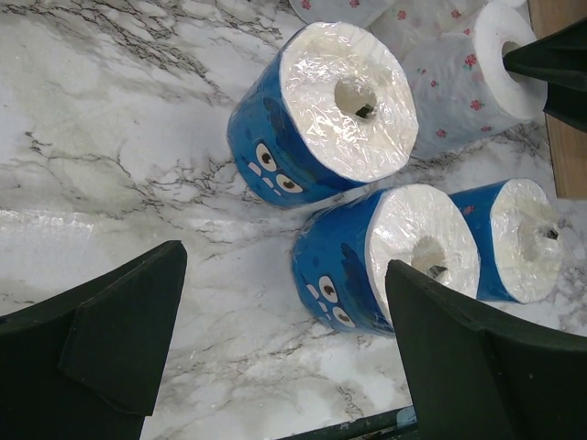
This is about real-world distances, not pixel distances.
Please estimate how far the spot at pixel (x=87, y=236) lies from the spot at pixel (x=341, y=397).
Answer:
24.5 centimeters
does the camera sit more than 58 centimeters from the spot at pixel (x=465, y=35)
Write 1 for yes and 0 for no.
Answer:
0
What's the z-distance of the blue rolls @ (x=321, y=101) from the camera?
Answer:
21.8 centimeters
